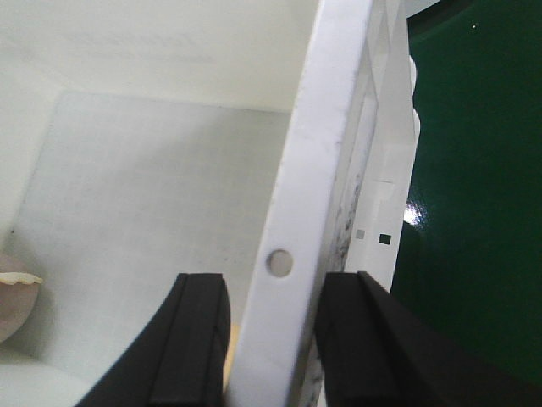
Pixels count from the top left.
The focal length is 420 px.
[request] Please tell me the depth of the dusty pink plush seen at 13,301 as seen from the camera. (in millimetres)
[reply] Estimated at 372 millimetres.
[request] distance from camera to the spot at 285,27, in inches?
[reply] About 9.6 inches.
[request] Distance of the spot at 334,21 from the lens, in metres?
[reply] I'd say 0.112 metres.
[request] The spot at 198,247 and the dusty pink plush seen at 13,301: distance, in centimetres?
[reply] It comes to 17.2 centimetres.
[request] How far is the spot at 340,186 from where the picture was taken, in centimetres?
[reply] Its depth is about 11.1 centimetres.
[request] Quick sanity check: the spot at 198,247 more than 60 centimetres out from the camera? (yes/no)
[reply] No
